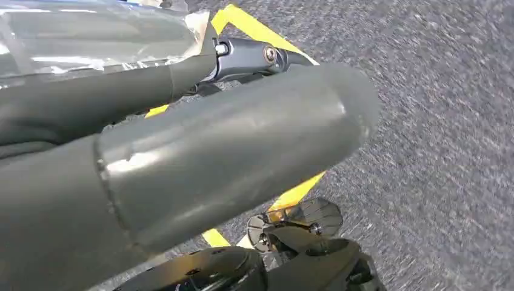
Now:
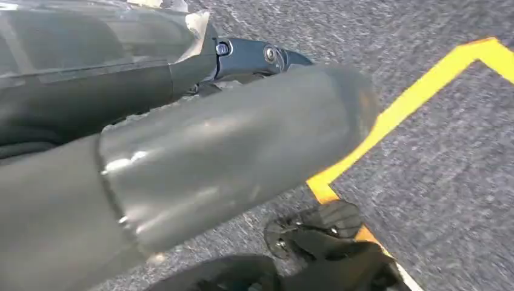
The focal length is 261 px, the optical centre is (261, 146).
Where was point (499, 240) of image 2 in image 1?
[461, 223]
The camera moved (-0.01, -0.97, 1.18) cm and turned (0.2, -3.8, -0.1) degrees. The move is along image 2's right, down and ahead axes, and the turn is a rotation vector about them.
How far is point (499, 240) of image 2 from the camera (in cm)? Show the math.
In image 1: (461, 223)
Lens distortion: small
With the camera's turn undone = (461, 223) rotated by (-0.2, 3.8, 0.1) degrees = (490, 229)
Disparity in y = 229 - 240 = -11 px
Pixels from centre = 229 - 146 = 83 px
Depth = (focal length * move down - pixels from centre * move ahead) / disparity = (261 * (-0.97) - 83 * 1.18) / (-11) = (-253.17 - 97.94) / (-11) = -351.11 / (-11) = 31.9 cm
